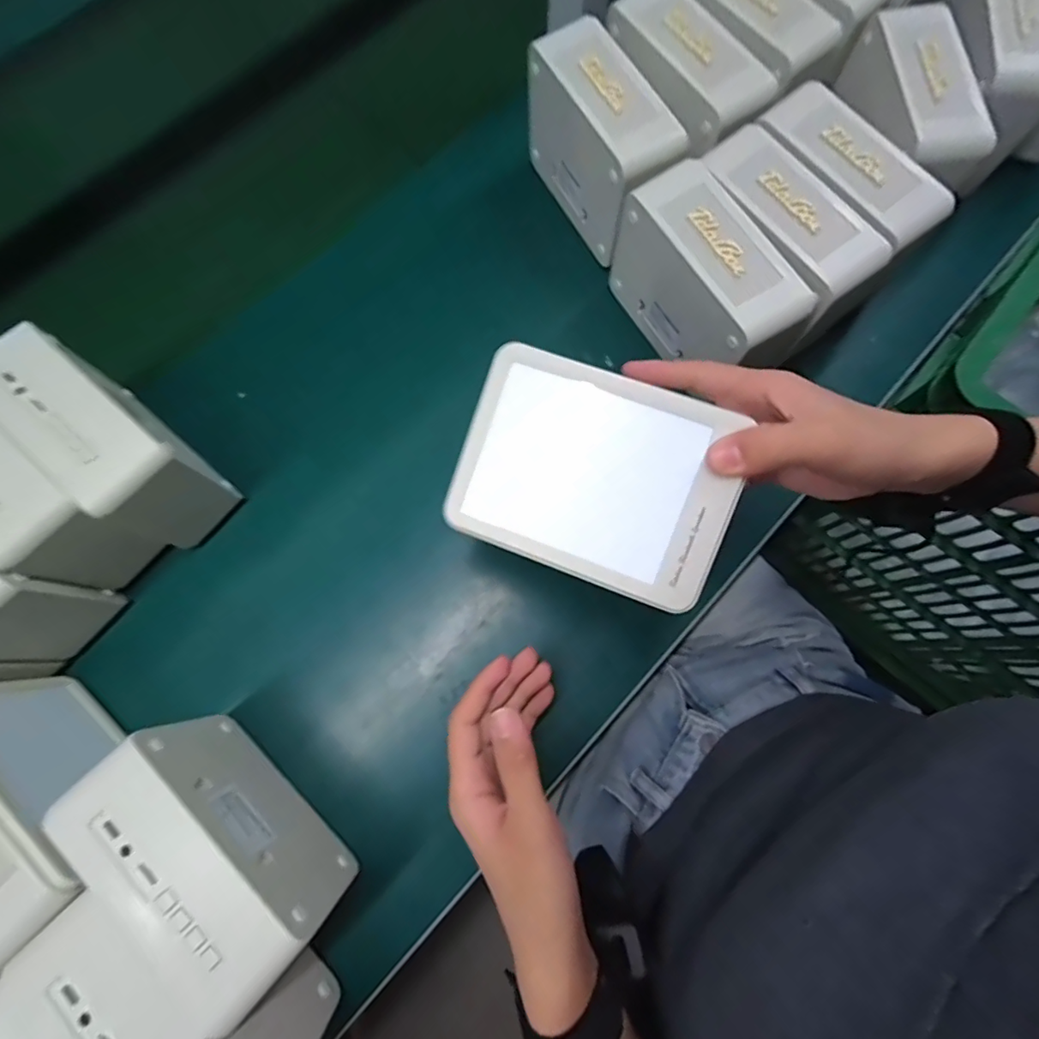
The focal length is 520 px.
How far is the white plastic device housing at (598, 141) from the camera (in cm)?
41.6
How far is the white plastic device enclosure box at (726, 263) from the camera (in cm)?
38.5
